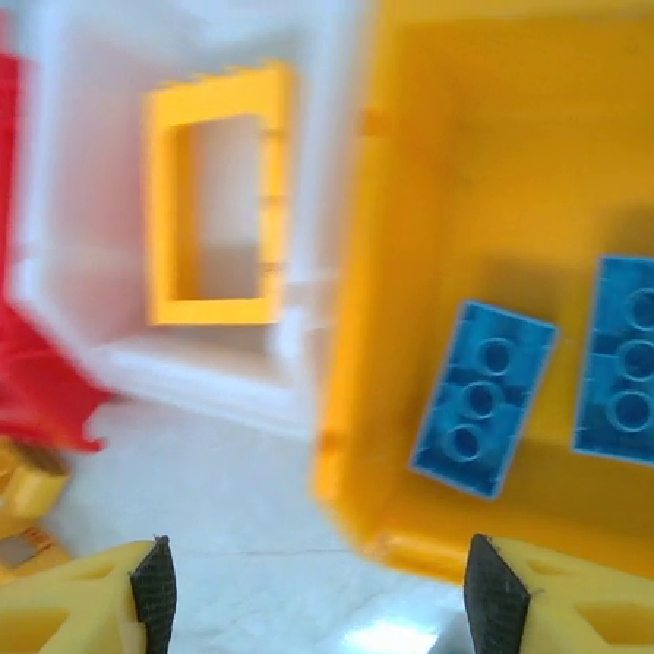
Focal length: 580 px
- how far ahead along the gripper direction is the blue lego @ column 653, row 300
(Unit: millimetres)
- 100 millimetres
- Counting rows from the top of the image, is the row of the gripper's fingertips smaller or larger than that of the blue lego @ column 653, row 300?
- larger
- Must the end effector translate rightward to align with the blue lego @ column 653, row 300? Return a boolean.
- true
